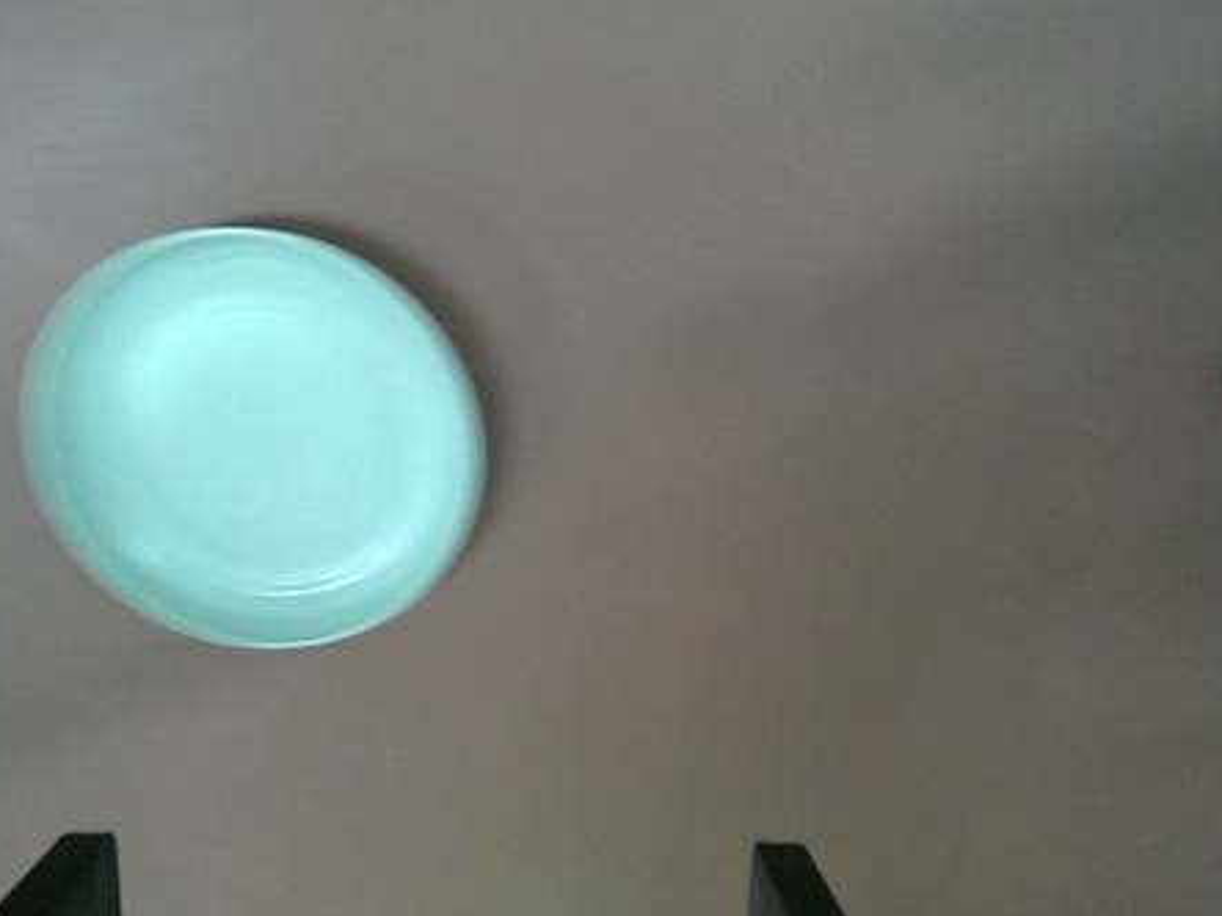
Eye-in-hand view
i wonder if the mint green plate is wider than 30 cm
no
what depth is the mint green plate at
around 49.2 cm
